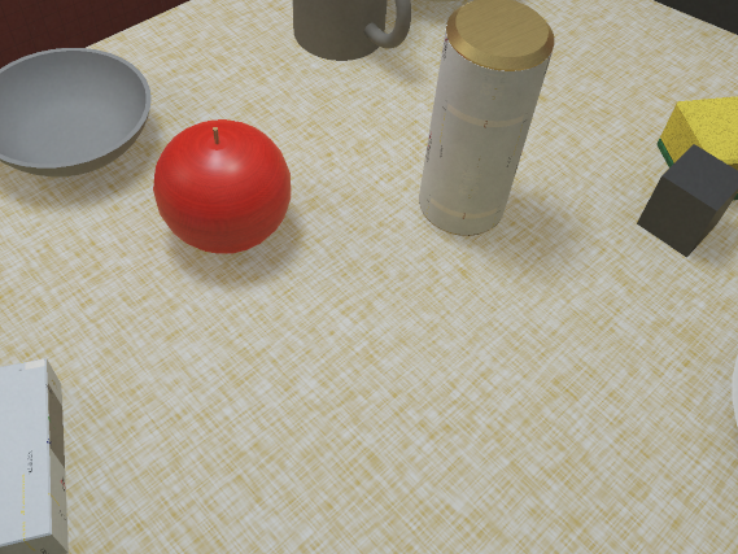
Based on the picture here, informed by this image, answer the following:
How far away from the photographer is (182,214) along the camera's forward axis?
40.6 cm

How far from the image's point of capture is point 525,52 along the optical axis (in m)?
0.361

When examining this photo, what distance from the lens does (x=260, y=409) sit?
15.62 inches

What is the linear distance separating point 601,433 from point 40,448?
0.878ft

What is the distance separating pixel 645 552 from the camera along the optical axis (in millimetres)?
365

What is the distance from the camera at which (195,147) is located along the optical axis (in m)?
0.405

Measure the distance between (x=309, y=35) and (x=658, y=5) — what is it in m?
0.285

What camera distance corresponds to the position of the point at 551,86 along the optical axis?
1.802 feet

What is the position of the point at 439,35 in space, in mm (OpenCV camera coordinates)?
(52, -179, 574)

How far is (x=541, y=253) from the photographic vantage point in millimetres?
463

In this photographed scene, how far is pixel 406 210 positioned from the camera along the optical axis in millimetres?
476

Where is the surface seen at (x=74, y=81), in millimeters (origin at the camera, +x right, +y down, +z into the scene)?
(-189, -126, 504)

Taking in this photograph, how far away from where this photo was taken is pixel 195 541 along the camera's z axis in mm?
358

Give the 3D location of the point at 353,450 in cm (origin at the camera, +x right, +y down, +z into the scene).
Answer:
(-0.8, 8.5, 38.7)
